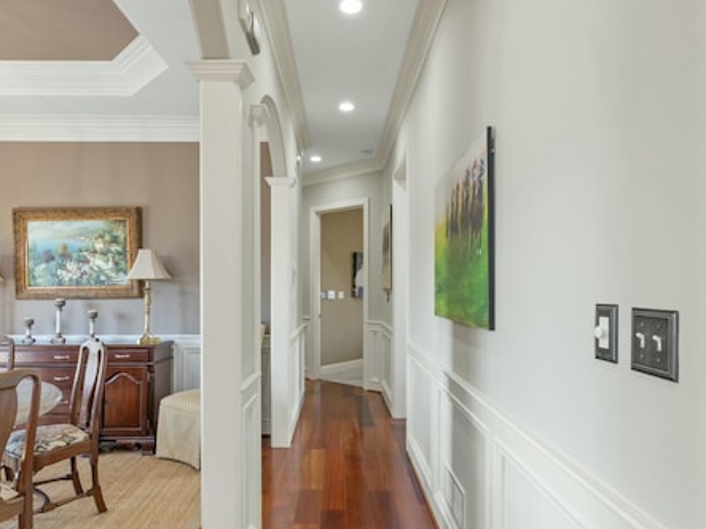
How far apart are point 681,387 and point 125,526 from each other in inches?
117

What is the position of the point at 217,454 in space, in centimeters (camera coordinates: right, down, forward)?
(-56, 78, 213)

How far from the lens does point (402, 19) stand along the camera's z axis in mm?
3308

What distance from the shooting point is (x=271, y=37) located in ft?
11.0

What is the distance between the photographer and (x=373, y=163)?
21.7 feet

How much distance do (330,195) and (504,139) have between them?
5466 mm

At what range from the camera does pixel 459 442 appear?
2435 mm

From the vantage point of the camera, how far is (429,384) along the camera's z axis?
3.33m

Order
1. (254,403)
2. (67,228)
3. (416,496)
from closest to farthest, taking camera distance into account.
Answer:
(254,403), (416,496), (67,228)

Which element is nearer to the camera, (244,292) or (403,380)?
(244,292)

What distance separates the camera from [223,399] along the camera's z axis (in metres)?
2.14

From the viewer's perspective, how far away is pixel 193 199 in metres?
4.84

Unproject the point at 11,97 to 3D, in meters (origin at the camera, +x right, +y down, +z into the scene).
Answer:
(-2.82, -1.37, 4.42)

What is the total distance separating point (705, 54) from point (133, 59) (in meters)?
4.14

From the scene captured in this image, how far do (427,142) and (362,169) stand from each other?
339cm

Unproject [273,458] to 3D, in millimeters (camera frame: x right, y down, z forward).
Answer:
(-622, 1513, 4051)

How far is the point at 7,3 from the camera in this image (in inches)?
132

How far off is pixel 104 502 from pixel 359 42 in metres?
3.32

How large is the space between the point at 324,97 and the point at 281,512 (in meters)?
3.26

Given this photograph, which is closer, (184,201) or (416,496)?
(416,496)

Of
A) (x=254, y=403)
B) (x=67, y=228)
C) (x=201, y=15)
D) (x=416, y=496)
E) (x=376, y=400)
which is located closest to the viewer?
(x=201, y=15)

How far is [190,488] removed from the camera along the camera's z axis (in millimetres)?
3458

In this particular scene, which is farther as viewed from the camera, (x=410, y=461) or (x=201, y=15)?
(x=410, y=461)
